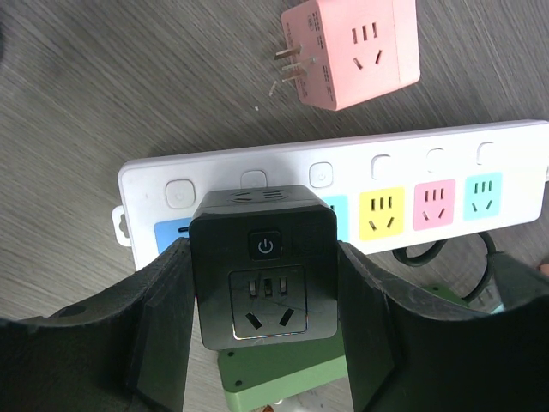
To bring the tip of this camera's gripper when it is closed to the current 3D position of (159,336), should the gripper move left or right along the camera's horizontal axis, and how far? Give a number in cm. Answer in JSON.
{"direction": "left", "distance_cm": 2.9}

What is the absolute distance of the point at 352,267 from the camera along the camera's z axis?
115 millimetres

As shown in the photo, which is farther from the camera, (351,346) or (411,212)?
(411,212)

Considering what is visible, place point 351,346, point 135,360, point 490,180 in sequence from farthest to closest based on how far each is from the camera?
point 490,180
point 351,346
point 135,360

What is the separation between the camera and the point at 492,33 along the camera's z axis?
0.276 m

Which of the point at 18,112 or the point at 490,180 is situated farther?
the point at 490,180

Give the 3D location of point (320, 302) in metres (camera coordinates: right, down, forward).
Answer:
(0.019, 0.039, 0.139)

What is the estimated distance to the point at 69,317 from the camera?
6.7cm

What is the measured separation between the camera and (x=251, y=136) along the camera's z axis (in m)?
0.243

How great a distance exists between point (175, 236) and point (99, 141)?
0.084 m

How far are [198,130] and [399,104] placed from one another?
16.2 cm

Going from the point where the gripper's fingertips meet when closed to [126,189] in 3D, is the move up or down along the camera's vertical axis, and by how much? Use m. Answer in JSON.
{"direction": "up", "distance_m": 0.028}

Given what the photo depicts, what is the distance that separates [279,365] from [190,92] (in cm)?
23.3

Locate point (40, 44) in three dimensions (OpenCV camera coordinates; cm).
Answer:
(-13.1, -9.2, 18.7)

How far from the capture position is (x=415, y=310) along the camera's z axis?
0.074 metres

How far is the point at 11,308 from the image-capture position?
232 millimetres

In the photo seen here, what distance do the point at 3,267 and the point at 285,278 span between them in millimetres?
204

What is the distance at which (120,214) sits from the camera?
9.03 inches

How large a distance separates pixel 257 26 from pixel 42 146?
15.5 cm

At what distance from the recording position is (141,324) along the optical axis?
8.1 centimetres

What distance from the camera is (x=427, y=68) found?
0.268m

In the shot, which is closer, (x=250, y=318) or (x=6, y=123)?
(x=250, y=318)

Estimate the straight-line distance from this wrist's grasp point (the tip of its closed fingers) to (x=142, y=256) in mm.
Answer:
82

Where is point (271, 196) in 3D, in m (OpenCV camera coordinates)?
(-0.002, -0.005, 0.160)

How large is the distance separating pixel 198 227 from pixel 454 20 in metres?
0.264

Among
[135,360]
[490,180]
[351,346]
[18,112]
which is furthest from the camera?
[490,180]

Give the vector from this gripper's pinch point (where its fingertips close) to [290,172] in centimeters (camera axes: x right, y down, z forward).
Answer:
(1.2, -3.9, 4.8)
